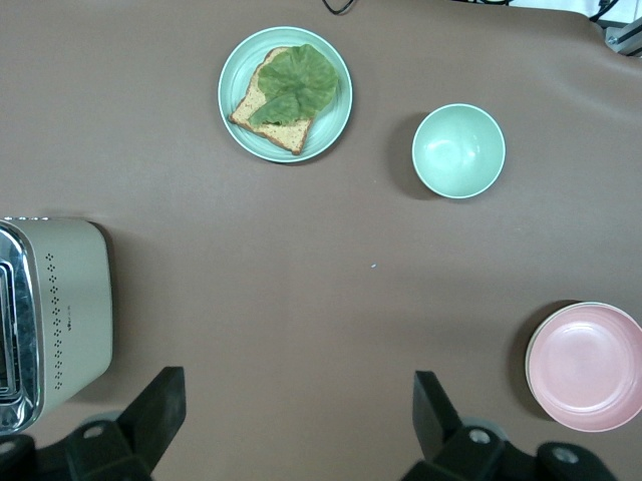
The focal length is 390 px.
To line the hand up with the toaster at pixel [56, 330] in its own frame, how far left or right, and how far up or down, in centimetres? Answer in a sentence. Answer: To line the gripper up with the toaster at pixel [56, 330] in its own frame, it should move 31.5 cm to the left and 6.8 cm down.
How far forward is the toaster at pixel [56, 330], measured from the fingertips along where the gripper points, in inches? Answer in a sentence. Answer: Projected onto the approach axis, the distance from the fingertips to the toaster at pixel [56, 330] comes to 11.7 in.
